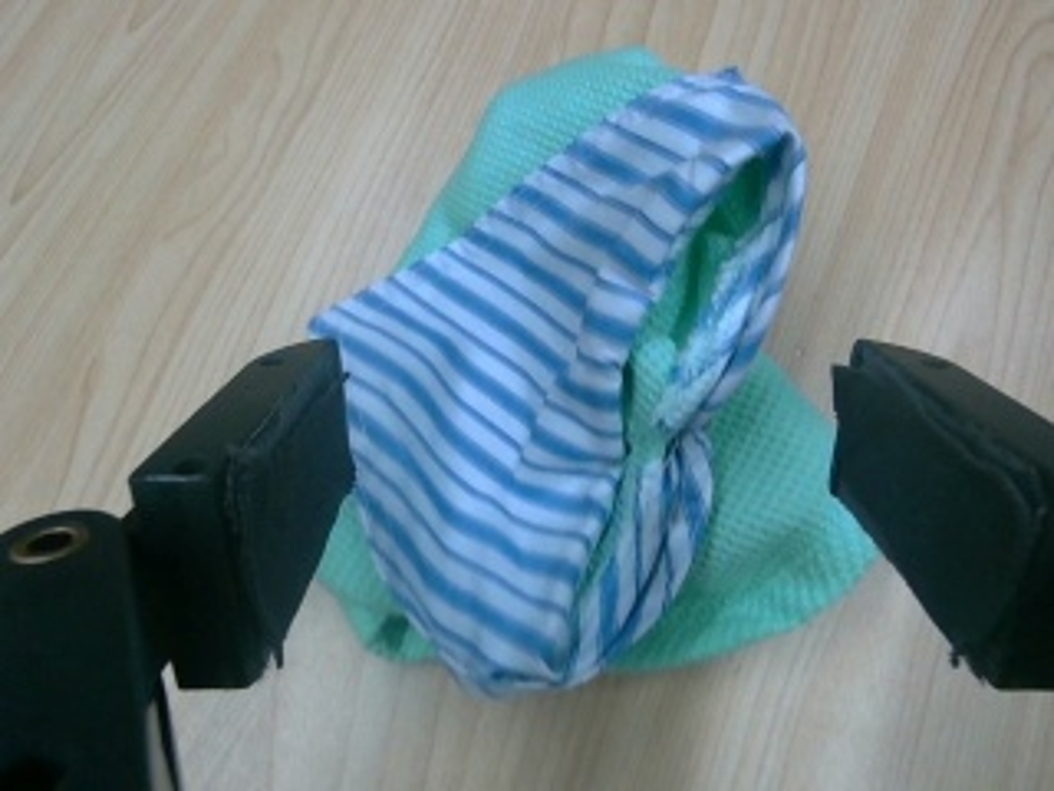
**In terms of the image's left and right, which way does the green cloth seen at (785, 552) go to reach the striped cloth seen at (538, 499)?
[A] right
[B] left**
B

**Is the striped cloth seen at (538, 499) wider than a width of 0.043 metres?
[A] No
[B] Yes**
B

